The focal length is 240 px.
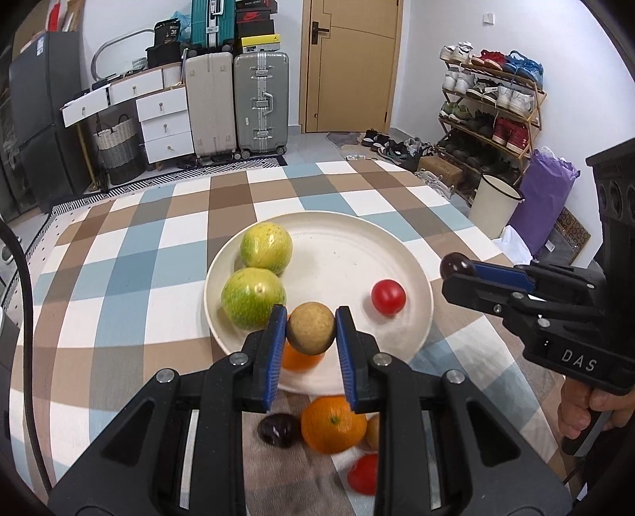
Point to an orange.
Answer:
(299, 359)

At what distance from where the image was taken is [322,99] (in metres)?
1.81

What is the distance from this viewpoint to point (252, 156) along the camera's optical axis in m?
1.54

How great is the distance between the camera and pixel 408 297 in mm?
213

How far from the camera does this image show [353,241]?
0.27 m

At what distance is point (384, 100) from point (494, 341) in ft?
7.71

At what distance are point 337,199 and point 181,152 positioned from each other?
4.818 ft

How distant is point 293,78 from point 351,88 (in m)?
0.53

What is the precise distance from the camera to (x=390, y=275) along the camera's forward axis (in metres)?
0.24

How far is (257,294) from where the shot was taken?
15.6 cm

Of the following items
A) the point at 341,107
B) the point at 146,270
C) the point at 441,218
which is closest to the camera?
the point at 146,270

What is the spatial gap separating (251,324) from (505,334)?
0.25 meters

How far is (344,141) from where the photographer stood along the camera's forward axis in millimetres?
1845

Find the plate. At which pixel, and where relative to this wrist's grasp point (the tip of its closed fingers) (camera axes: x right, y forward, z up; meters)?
(423,278), offset (0.105, 0.079, 0.007)

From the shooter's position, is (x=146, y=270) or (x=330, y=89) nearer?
(x=146, y=270)

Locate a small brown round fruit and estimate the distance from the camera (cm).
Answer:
(310, 332), 10.7 cm

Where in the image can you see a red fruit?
(363, 474)

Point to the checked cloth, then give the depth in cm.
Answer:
(119, 278), 21.6 cm

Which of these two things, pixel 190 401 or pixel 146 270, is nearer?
pixel 190 401

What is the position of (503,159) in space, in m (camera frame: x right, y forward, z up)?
(1.175, 1.071, 0.548)

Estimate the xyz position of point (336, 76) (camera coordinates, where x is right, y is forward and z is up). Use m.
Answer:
(0.217, 1.682, 1.458)

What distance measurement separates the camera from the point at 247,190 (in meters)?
0.36
